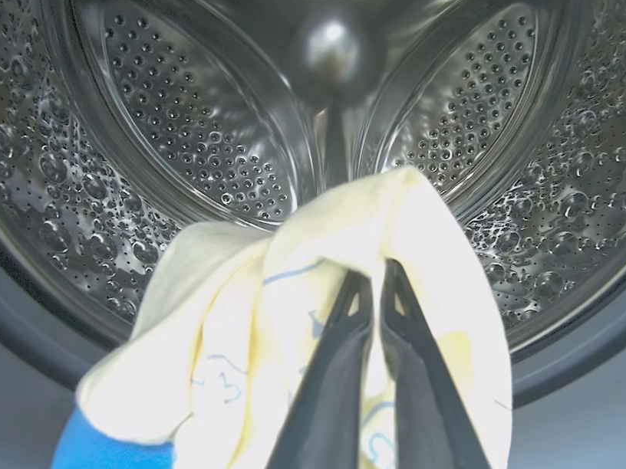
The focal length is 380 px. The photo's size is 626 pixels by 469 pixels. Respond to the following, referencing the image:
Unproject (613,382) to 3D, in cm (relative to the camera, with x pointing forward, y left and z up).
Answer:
(14.0, -13.0, -6.5)

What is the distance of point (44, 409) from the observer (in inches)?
6.50

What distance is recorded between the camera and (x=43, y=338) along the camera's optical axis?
0.184 metres

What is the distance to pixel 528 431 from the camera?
0.158m

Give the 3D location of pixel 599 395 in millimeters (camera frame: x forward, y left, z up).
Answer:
(143, -125, -72)

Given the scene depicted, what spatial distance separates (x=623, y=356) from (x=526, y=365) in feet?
0.155

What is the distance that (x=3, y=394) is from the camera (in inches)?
6.14

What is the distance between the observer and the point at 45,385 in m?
0.173

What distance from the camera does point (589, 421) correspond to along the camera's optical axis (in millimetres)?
143

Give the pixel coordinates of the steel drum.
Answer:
[192, 116]

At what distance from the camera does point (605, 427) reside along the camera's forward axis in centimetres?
13.9

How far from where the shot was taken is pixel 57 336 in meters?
0.195

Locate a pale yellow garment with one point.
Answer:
(229,331)
